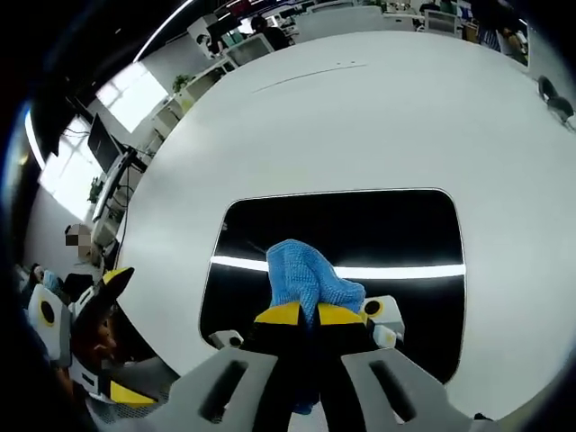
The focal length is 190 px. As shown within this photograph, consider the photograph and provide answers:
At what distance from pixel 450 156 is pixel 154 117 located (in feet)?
15.910

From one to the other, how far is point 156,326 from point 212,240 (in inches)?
6.72

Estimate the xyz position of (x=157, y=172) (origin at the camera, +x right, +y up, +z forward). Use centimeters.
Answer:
(-40.7, 13.8, 43.3)

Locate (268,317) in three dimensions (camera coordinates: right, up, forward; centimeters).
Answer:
(-1.4, -4.8, 8.4)

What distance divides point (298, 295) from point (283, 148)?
7.63 inches

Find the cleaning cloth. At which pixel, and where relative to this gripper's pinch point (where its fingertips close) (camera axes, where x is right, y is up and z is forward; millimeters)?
[301, 274], offset (-8, 22, -16)

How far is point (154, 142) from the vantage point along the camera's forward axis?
10.333ft

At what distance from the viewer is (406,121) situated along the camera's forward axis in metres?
0.185

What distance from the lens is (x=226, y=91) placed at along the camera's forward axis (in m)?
0.557

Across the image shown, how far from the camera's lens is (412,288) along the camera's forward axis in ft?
0.357

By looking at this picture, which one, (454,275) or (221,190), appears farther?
(221,190)

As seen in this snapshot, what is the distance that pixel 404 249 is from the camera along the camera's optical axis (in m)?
0.123

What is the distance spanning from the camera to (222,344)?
0.462ft

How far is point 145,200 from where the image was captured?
15.22 inches

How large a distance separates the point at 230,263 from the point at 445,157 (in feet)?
0.822

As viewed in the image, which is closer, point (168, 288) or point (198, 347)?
point (198, 347)

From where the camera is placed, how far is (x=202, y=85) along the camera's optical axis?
2656 millimetres

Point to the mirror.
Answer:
[405,229]

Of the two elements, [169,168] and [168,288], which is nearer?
[168,288]
